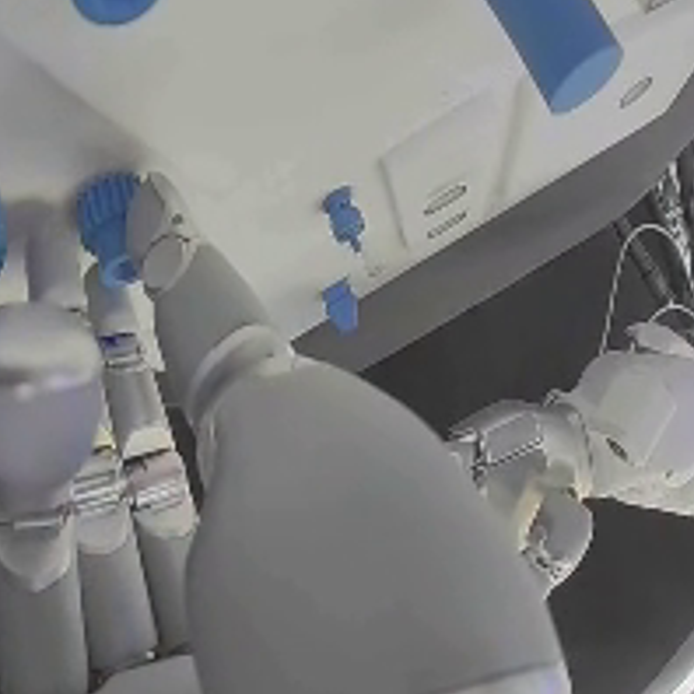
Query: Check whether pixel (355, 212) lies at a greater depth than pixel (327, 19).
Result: Yes
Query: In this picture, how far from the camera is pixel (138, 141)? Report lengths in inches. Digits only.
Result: 4.3
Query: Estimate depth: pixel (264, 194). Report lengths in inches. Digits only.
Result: 6.4
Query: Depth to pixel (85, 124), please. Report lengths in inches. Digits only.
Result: 3.7
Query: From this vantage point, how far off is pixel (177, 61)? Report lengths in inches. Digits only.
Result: 3.4
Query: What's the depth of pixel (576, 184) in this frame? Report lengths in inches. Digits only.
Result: 14.5
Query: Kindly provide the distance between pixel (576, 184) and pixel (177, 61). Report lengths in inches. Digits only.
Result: 14.4
